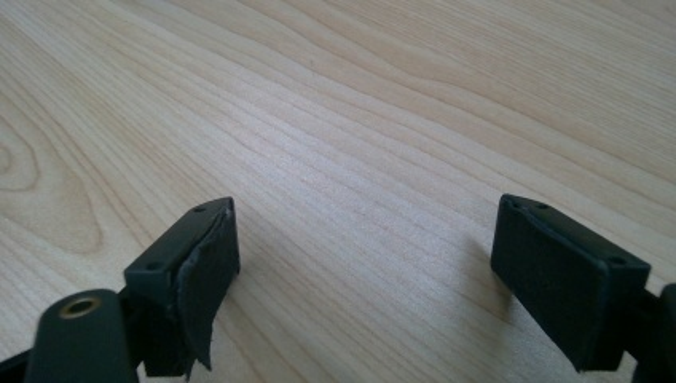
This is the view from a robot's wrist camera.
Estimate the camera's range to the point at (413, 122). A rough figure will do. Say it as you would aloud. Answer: thirteen centimetres
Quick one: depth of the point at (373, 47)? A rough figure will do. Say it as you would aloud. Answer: fifteen centimetres
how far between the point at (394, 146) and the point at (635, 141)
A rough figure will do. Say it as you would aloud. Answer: nine centimetres
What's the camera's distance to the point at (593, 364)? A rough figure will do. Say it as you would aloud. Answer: six centimetres
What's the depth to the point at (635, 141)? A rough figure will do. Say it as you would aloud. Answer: thirteen centimetres
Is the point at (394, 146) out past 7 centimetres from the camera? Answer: yep
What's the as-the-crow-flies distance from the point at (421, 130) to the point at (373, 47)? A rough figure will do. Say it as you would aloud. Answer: five centimetres
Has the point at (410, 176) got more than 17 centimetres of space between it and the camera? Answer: nope
